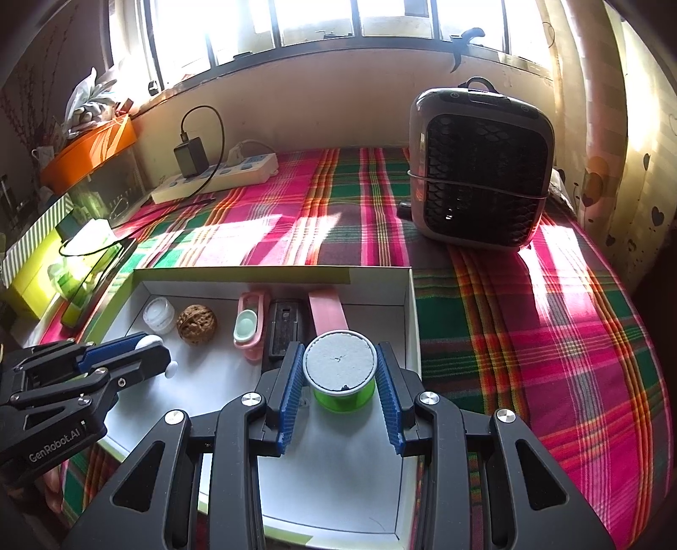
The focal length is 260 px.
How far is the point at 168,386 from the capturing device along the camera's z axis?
0.472 ft

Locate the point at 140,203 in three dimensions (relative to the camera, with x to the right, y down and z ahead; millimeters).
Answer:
(-430, -176, 433)

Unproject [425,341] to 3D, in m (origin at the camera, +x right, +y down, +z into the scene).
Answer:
(0.056, 0.036, 0.154)

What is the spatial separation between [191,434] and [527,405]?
16.8cm

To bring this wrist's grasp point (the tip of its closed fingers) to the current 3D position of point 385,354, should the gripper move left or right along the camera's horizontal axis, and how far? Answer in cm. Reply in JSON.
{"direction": "right", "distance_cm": 2.0}

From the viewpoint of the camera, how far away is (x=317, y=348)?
11.7 cm

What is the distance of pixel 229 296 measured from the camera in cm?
18.9

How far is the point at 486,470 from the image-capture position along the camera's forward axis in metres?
0.06

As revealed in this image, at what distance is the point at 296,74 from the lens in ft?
1.11

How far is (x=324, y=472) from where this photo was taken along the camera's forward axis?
105 millimetres

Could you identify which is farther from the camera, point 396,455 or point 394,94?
point 394,94

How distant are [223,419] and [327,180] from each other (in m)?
0.33

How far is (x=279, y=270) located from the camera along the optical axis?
0.16m

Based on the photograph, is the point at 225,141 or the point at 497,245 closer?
the point at 497,245

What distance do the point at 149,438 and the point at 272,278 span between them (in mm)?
128

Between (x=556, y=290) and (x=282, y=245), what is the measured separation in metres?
0.25

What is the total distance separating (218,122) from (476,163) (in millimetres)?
476

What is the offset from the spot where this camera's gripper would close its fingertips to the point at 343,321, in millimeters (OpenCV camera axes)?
(3, -16, 13)

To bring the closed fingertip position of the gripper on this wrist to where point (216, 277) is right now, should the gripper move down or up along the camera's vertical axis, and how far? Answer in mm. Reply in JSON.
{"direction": "up", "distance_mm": 41}

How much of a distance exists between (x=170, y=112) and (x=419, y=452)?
2.093ft

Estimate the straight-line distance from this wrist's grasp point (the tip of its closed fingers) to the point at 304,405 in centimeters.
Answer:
3.6

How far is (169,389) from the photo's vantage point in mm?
143

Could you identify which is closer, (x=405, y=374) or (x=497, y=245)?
(x=405, y=374)

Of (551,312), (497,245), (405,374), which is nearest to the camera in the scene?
(405,374)

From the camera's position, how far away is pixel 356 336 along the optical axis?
11.9 cm

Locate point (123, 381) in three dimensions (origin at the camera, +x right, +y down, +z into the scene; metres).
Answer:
(-0.111, 0.051, 0.095)

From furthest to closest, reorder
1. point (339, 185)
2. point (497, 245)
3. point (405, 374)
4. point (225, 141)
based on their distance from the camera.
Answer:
point (225, 141) → point (339, 185) → point (497, 245) → point (405, 374)
